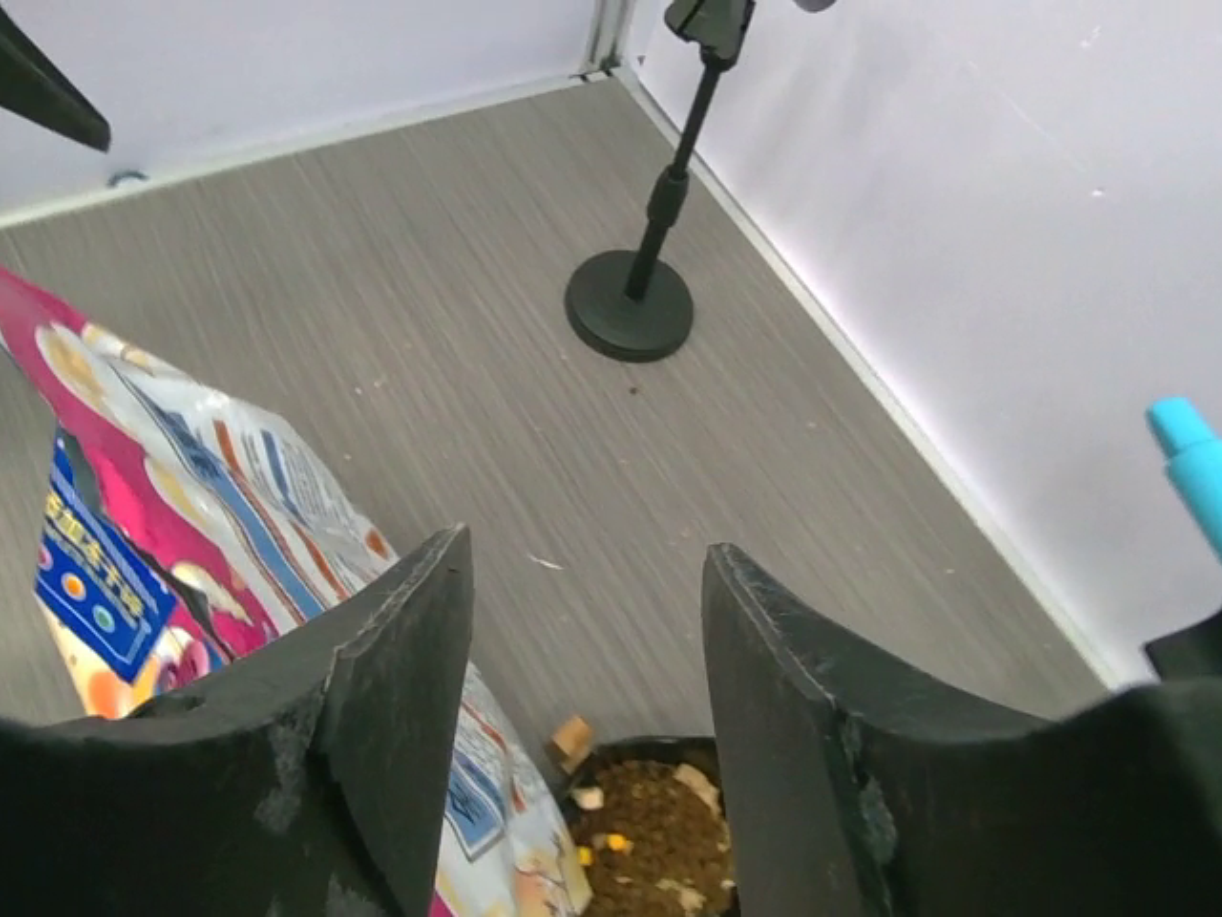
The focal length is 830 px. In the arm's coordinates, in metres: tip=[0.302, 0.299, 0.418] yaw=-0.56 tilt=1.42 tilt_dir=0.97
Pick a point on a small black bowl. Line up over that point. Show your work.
Small black bowl: at (669, 749)
Spot straight below the gripper: (440, 830)
Error right in the image ≈ 0.128 m
Error up in the image ≈ 0.042 m
Image right, in the arm's axes = (cos(yaw), sin(yaw)) = (cos(-0.56), sin(-0.56)) = (0.847, -0.531)
Image up, in the arm's axes = (-sin(yaw), cos(yaw)) = (0.531, 0.847)
Move = error right · image right + error up · image up = 0.128 · (0.847, -0.531) + 0.042 · (0.531, 0.847) = (0.131, -0.032) m
Goal = tip + move = (0.302, 0.299) + (0.131, -0.032) = (0.433, 0.267) m
Distance to move = √(0.131² + (-0.032)²) = 0.135 m
Lined up before moving (within 0.02 m)? 0.135 ≥ 0.02, so no
